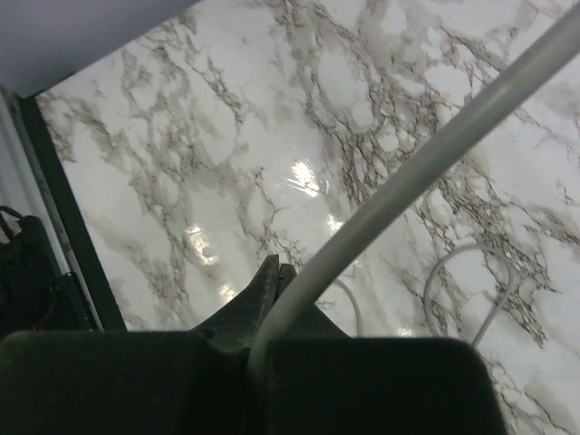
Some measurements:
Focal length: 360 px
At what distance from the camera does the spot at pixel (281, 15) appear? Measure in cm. It's roughly 44.3 cm from the lens.
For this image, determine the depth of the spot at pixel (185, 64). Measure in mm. The camera is 448 mm from the spot at pixel (185, 64).
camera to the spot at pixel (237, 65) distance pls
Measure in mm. It's 438 mm away.
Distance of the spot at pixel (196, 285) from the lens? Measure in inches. Estimated at 15.6 in.
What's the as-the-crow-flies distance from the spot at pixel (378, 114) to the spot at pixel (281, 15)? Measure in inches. It comes to 7.1 in.
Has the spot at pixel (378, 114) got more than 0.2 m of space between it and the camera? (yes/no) Yes
